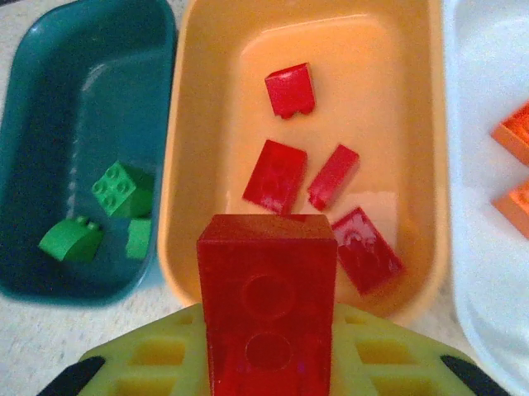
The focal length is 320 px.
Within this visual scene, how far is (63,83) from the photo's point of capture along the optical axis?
1.017 feet

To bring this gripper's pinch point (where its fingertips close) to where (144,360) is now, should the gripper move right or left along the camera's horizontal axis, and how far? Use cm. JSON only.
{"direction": "left", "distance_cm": 2.5}

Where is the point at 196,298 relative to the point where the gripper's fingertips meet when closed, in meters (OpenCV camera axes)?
(-0.043, 0.024, 0.100)

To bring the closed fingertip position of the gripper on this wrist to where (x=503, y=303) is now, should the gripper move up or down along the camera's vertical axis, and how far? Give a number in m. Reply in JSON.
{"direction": "down", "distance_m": 0.028}

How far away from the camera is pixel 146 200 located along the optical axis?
10.42 inches

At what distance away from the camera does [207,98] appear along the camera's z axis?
24.7cm

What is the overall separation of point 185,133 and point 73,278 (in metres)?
0.178

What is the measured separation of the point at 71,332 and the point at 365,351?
1.022 ft

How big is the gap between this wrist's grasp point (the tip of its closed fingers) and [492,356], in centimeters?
11.5

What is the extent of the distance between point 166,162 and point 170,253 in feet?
0.194

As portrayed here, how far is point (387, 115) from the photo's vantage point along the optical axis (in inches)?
9.12

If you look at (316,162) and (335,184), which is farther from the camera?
(316,162)

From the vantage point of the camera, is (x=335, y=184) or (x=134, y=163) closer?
(x=335, y=184)

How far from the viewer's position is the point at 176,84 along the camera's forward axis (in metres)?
0.217

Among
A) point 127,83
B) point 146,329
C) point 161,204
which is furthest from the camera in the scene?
point 127,83

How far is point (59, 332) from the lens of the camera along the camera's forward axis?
297 mm

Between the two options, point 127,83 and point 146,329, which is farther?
point 127,83

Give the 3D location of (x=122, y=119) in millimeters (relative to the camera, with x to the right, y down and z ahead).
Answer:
(-138, -79, 310)

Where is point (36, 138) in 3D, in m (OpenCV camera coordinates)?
(-0.208, -0.057, 0.291)

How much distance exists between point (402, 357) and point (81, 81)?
36.7cm

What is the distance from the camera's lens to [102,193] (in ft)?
0.829

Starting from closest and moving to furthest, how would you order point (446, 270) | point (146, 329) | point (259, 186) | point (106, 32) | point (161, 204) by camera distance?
point (146, 329)
point (446, 270)
point (161, 204)
point (259, 186)
point (106, 32)

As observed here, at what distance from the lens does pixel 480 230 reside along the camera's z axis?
0.203 m

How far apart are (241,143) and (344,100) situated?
87mm

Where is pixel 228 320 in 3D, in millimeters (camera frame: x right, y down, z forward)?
(-8, 24, 65)

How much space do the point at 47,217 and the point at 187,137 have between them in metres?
0.175

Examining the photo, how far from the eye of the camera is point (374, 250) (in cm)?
20.0
